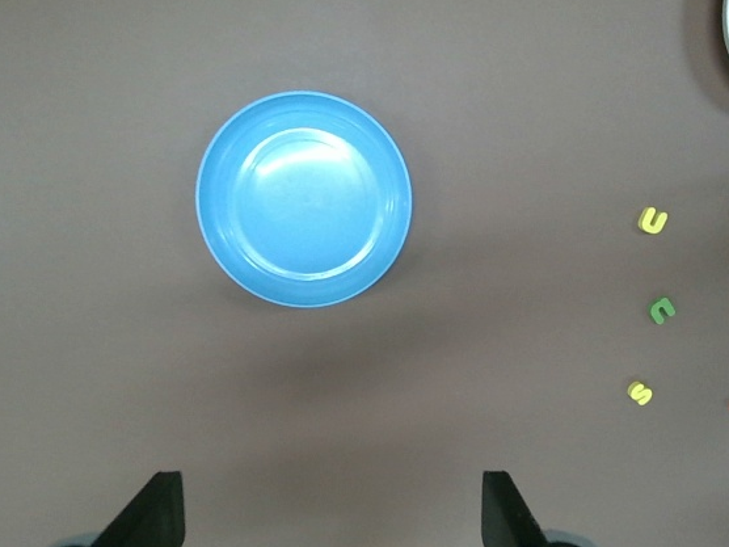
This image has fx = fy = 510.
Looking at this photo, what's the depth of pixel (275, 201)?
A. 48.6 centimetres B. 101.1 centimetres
A
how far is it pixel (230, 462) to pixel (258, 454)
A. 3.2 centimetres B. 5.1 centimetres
A
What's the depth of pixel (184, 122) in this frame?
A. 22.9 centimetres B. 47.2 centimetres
B
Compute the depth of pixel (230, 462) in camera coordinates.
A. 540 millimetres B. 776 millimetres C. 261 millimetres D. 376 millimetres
A
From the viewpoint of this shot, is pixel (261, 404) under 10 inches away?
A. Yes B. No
B
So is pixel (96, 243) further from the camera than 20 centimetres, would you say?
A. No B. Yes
B
